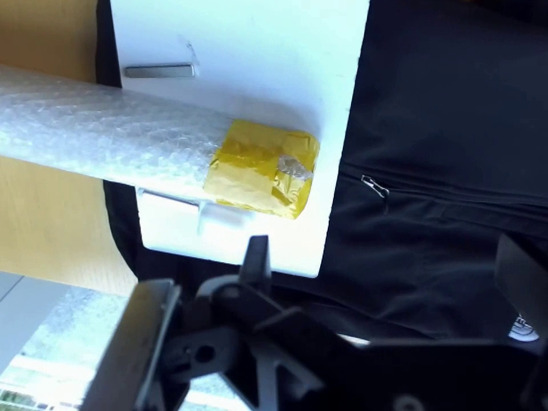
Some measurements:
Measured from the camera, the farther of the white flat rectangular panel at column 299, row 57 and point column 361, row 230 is point column 361, row 230.
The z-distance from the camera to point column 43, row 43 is 38.6cm.
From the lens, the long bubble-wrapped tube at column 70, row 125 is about 32.9cm away.
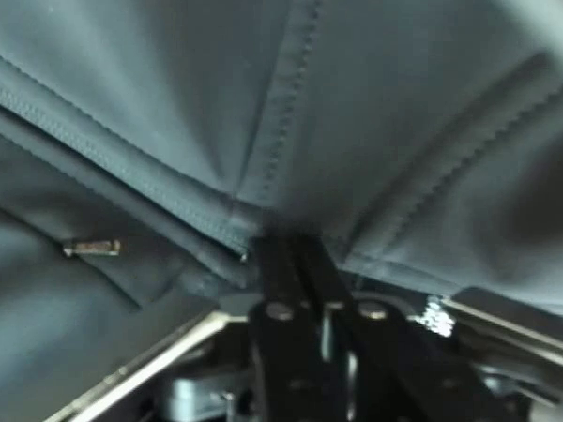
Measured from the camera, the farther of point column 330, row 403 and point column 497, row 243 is point column 497, row 243.
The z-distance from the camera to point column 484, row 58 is 17.0cm.
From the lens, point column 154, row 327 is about 12.4cm away.
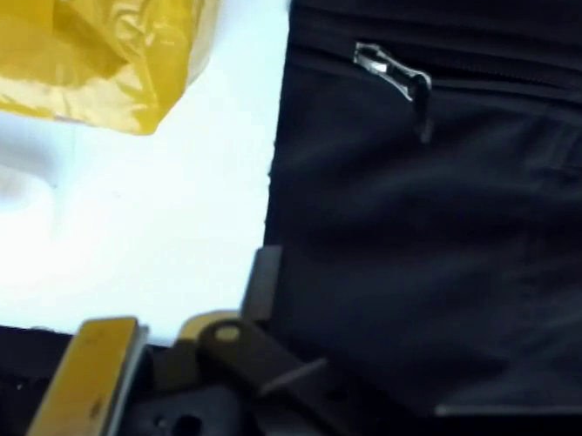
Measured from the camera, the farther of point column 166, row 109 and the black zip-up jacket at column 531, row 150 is the black zip-up jacket at column 531, row 150.
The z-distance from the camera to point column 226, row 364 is 10.8cm.
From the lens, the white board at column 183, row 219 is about 25.0cm away.
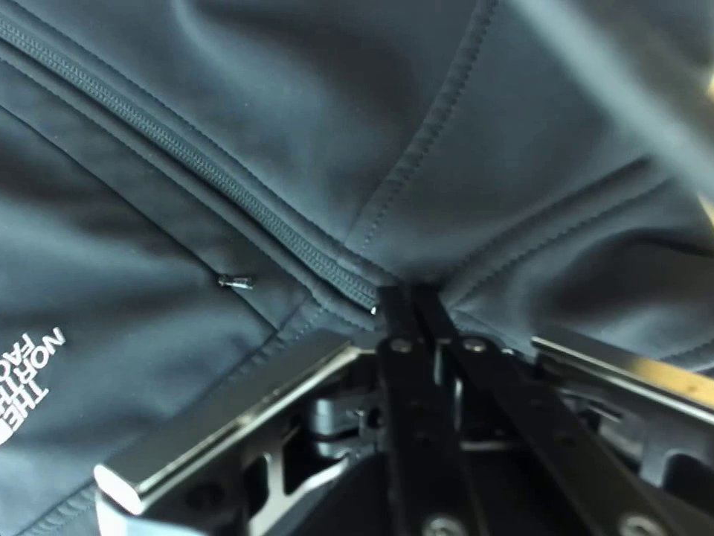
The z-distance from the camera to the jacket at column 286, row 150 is 17.5cm.
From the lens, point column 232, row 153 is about 18.1cm away.
